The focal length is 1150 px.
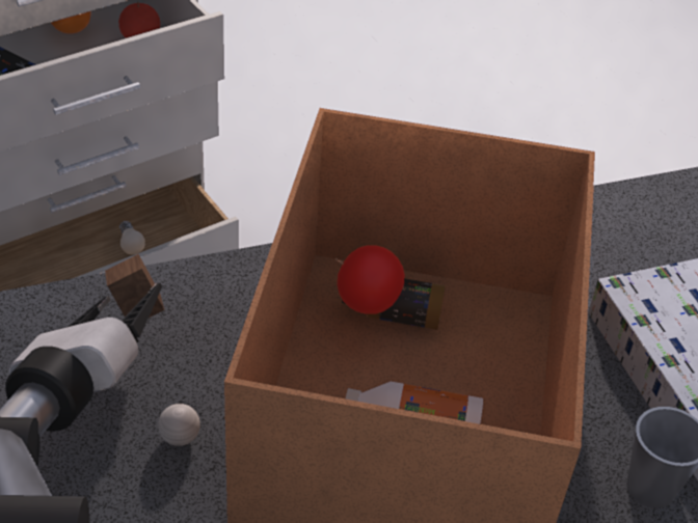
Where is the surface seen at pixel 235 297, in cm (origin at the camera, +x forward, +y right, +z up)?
(134.3, -13.3, -4.2)

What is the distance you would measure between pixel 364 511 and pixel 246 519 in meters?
0.123

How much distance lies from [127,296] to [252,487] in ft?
0.868

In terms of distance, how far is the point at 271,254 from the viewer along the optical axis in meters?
1.081

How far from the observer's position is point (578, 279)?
1.124 m

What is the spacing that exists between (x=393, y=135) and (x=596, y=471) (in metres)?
0.417

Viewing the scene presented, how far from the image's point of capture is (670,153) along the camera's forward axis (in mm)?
2740

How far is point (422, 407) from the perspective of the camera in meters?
1.163

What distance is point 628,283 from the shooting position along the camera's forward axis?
1.318m

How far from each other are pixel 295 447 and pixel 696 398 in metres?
0.451

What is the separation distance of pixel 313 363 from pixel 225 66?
1743 millimetres

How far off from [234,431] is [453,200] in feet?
1.390

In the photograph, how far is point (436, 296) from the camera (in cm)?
129.0

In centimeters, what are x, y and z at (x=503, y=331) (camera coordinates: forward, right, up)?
(132.6, 17.8, -8.1)

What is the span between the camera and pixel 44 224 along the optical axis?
7.166 feet

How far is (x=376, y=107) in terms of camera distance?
9.188 ft

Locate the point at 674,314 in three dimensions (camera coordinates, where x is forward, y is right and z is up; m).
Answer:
(1.287, 0.363, -0.060)

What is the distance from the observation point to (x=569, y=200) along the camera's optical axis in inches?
49.99
